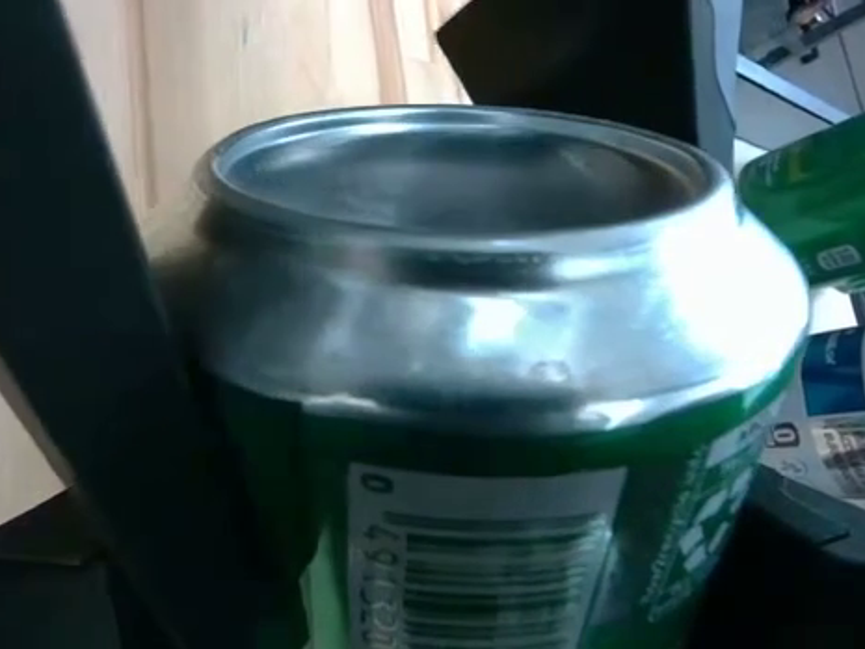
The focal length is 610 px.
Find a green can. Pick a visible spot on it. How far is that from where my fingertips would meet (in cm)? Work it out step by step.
Where the fingertips would meet: pixel (432, 432), depth ~ 10.9 cm
Green can: pixel (506, 372), depth ~ 5.1 cm
Ahead = object depth - fingertip depth = 5.1 - 10.9 = -5.8 cm
Right of the fingertips ~ 0.1 cm
Down from the fingertips ~ -1.5 cm
Distance = sqrt(ahead**2 + right**2 + down**2) = sqrt((-5.8)**2 + 0.1**2 + (-1.5)**2) = 6.0 cm
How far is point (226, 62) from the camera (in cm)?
31.4
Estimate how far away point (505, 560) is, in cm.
5.6
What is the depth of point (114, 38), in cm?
28.2
